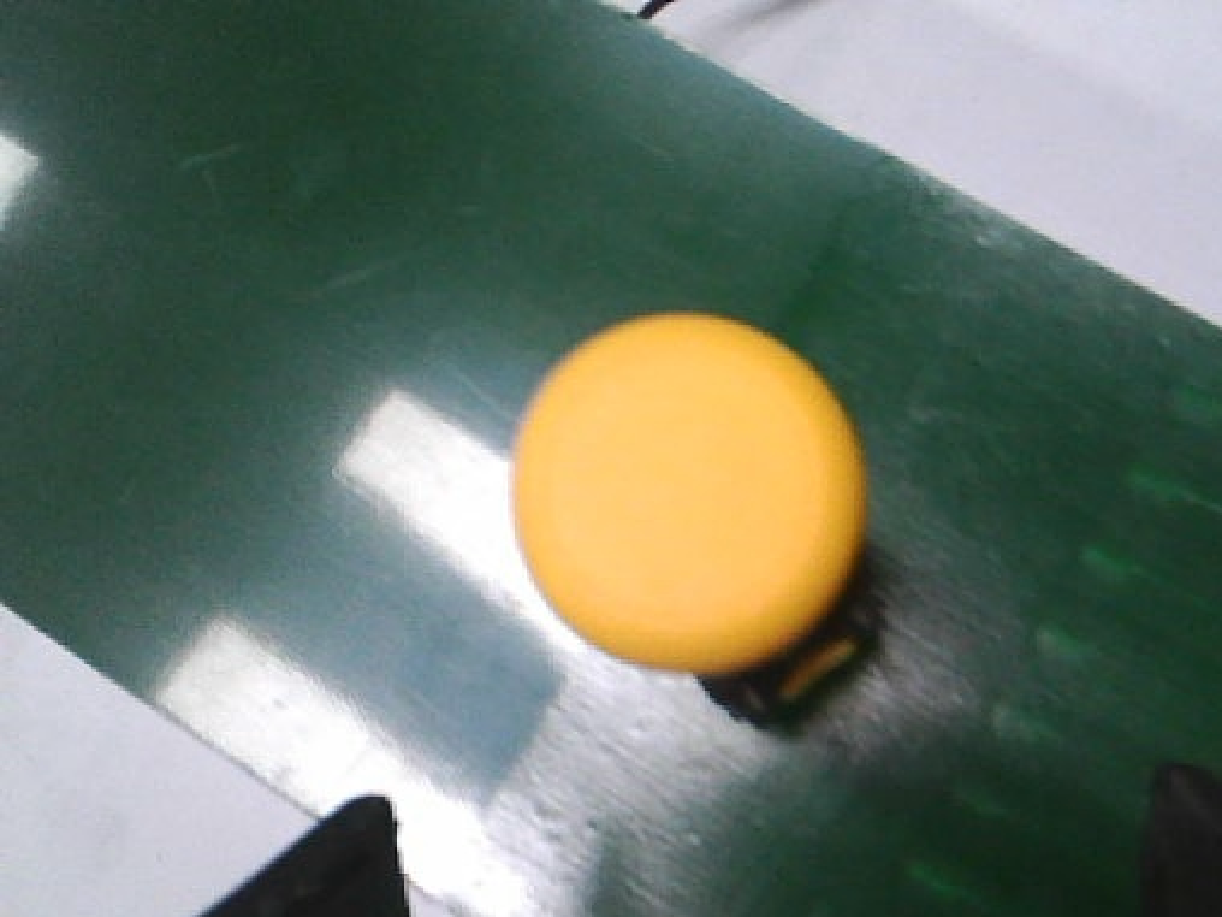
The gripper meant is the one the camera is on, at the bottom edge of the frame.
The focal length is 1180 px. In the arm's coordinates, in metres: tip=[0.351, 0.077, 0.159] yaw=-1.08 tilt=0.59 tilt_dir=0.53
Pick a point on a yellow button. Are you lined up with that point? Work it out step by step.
Yellow button: at (686, 458)
Where the gripper would land: (805, 859)
Offset right in the picture ≈ -0.010 m
Offset up in the picture ≈ 0.044 m
Picture right, in the arm's axes = (cos(yaw), sin(yaw)) = (cos(-1.08), sin(-1.08)) = (0.471, -0.882)
Picture up, in the arm's axes = (-sin(yaw), cos(yaw)) = (0.882, 0.471)
Move = offset right * picture right + offset up * picture up = -0.010 * (0.471, -0.882) + 0.044 * (0.882, 0.471) = (0.034, 0.030) m
New position = tip + move = (0.351, 0.077) + (0.034, 0.030) = (0.385, 0.107) m
Length of the move = sqrt(0.034^2 + 0.030^2) = 0.045 m
Lined up (within 0.02 m)? 0.045 >= 0.02, so no
